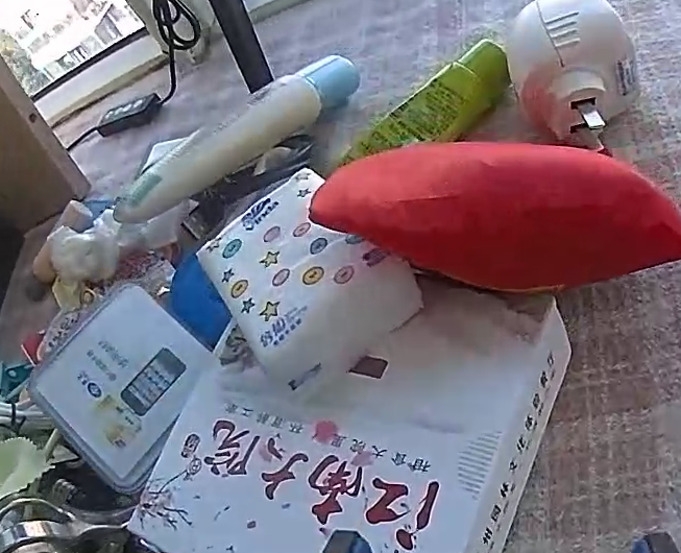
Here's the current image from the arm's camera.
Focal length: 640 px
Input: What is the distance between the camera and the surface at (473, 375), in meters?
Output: 0.185 m
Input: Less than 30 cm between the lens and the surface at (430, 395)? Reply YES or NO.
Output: YES
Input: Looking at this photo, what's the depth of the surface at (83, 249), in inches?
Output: 13.4 in
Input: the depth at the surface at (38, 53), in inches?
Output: 21.5 in
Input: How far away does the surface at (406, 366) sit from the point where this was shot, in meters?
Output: 0.197 m
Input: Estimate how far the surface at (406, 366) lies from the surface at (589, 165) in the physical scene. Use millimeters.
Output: 82 mm
